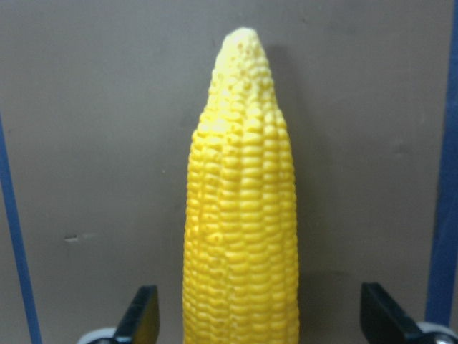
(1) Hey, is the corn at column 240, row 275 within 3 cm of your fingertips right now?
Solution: no
